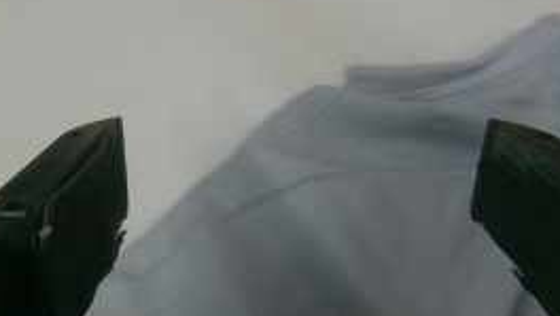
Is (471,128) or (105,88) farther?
(105,88)

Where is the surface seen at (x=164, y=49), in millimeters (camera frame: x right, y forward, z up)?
(-64, 249, 60)

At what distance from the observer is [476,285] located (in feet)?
0.58

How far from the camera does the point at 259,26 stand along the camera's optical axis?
0.817ft

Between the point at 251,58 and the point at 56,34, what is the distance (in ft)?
0.41

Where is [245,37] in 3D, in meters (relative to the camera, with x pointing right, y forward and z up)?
(-0.019, 0.247, 0.066)

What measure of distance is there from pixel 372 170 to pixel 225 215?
6.6 cm

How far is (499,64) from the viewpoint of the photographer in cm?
22.0

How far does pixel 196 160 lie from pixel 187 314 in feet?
0.23

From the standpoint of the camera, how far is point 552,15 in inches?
9.08

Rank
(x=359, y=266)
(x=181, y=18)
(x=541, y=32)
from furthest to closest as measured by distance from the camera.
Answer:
(x=181, y=18)
(x=541, y=32)
(x=359, y=266)

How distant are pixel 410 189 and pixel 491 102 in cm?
5.8

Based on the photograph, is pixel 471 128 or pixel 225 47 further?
pixel 225 47

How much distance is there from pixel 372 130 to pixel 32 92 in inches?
7.25

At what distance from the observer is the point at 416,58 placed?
0.23m

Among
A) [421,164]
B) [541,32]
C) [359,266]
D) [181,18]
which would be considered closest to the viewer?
[359,266]

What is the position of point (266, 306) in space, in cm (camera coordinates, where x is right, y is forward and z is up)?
(-0.6, 18.1, -5.6)

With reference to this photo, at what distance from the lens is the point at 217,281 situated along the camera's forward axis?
189 millimetres

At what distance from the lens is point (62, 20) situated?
26.9 centimetres

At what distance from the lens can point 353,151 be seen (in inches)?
8.12

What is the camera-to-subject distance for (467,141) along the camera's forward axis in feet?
0.66

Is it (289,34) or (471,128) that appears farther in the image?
(289,34)

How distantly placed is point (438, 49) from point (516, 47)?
3.6cm
